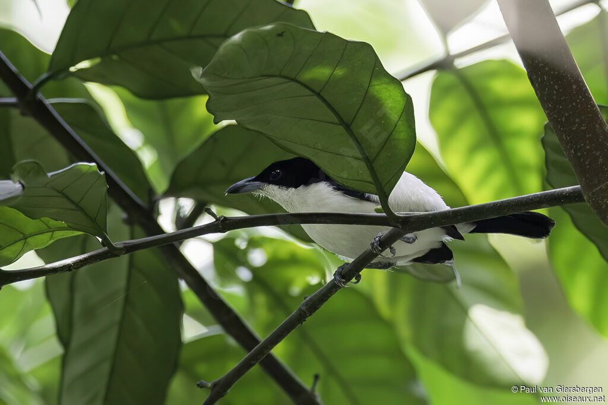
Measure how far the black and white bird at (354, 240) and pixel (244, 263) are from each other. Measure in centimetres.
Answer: 7.9 centimetres
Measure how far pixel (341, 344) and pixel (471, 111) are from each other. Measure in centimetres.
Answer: 14.5 centimetres
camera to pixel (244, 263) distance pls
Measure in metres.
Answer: 0.480 metres
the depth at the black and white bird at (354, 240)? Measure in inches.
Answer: 16.9 inches
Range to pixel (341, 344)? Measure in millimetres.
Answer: 475 millimetres
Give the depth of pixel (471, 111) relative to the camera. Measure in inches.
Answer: 18.4 inches
